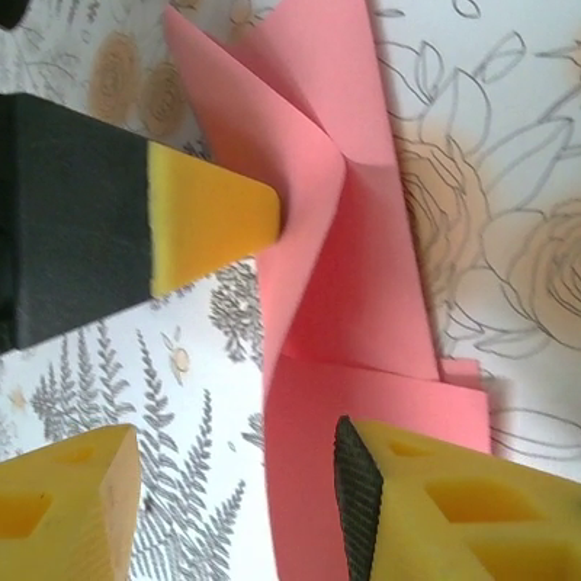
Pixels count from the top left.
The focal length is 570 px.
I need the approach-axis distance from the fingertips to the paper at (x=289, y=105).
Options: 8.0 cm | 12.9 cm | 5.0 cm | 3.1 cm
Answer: 8.0 cm
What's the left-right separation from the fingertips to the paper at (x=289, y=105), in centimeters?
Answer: Right 1.4 cm.
